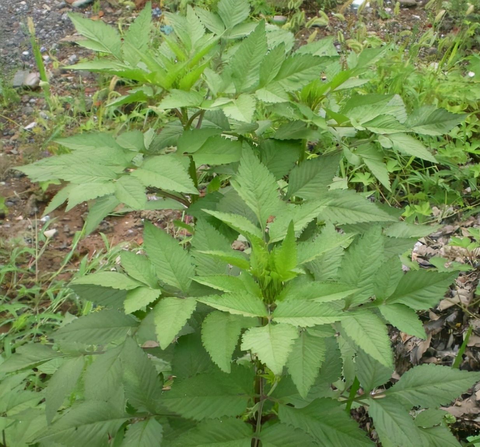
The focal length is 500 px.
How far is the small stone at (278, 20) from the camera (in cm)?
434.8
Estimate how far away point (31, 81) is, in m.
4.22
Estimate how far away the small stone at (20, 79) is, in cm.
426.2
